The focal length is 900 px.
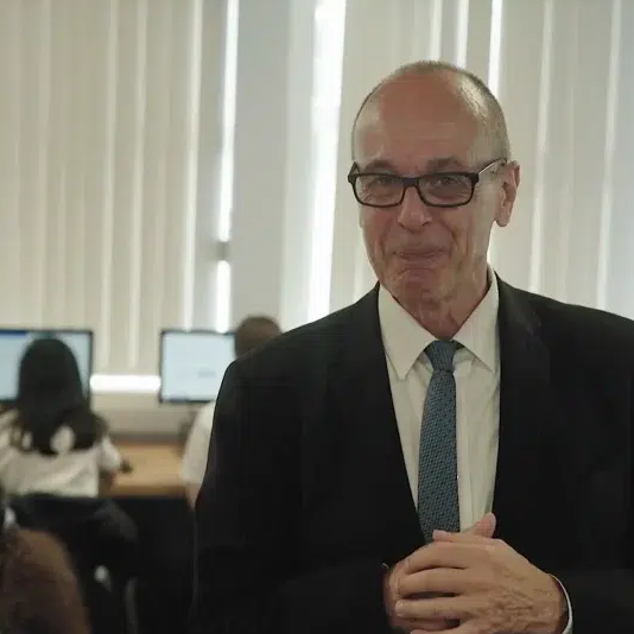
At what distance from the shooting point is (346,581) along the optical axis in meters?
0.92

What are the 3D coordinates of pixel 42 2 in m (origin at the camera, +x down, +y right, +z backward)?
(-1.42, -1.24, -4.09)

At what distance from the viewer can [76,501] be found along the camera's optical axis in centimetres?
256

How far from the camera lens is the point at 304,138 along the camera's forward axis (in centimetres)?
428

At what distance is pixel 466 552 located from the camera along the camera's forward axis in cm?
89

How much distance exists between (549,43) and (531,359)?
376 cm

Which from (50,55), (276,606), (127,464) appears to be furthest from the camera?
(50,55)

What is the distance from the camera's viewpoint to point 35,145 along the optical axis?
4.12 m

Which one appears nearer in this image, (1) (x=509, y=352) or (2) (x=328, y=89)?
(1) (x=509, y=352)

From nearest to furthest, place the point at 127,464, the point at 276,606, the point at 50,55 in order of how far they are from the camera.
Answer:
1. the point at 276,606
2. the point at 127,464
3. the point at 50,55

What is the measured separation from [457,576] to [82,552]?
6.45ft

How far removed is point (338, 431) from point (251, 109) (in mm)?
3394

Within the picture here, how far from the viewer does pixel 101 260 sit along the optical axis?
4.18 metres

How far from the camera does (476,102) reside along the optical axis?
39.8 inches

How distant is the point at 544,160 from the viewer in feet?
14.7

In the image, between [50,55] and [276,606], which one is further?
[50,55]

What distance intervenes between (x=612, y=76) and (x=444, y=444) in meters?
3.96

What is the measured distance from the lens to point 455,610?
886mm

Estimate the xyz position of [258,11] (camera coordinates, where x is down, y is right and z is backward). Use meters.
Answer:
(-1.42, -0.27, -4.19)

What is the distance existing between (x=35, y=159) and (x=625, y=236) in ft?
9.51

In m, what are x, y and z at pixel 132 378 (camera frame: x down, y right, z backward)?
(0.29, -0.87, -4.22)

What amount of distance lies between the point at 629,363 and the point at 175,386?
314 cm
